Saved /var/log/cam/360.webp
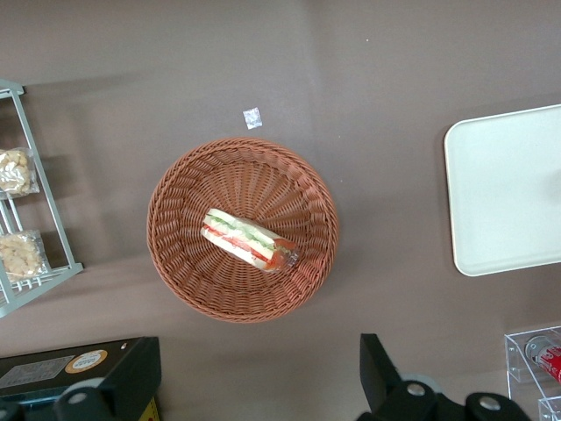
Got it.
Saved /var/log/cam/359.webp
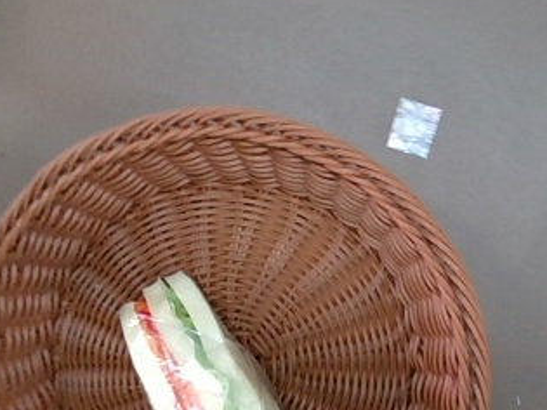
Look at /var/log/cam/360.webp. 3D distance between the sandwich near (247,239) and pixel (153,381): 0.35 metres
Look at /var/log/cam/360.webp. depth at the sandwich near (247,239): 0.48 metres
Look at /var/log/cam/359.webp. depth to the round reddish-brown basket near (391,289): 0.40 metres
